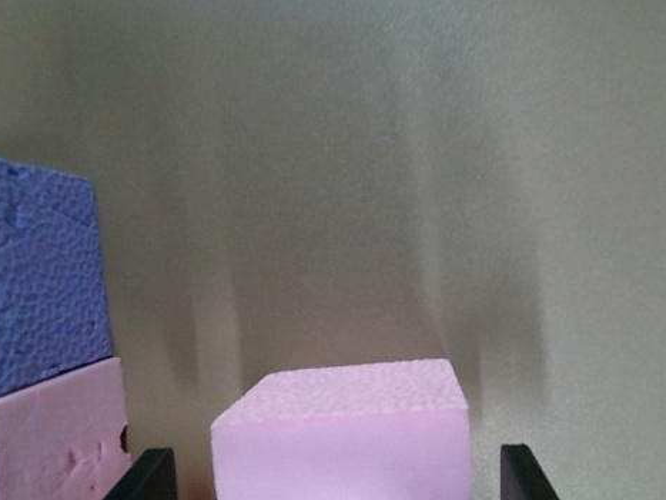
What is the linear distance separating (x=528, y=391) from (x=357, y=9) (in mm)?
140

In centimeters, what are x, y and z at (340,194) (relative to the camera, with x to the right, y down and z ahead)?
(0.3, -1.9, 18.6)

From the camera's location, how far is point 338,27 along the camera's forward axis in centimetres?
18.7

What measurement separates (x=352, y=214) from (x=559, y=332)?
79mm

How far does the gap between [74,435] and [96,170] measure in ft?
0.289

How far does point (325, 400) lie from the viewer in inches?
5.46

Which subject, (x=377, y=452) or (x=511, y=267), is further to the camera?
(x=511, y=267)

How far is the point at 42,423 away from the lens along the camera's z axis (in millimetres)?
152

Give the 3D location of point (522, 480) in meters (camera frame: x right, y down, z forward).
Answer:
(0.044, 0.053, 0.124)

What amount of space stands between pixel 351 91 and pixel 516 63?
0.183 ft

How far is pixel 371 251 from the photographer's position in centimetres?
18.5

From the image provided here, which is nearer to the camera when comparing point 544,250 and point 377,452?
point 377,452

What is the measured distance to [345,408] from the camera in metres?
0.130

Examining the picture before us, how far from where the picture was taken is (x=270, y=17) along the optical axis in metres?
0.190

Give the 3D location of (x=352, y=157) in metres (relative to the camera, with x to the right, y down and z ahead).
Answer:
(0.007, -0.031, 0.186)

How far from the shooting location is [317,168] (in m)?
0.187

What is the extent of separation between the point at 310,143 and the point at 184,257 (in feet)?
0.190

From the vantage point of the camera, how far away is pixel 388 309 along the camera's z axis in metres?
0.184

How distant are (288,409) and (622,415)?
0.113 metres

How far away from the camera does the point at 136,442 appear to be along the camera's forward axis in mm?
195

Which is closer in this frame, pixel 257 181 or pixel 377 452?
pixel 377 452
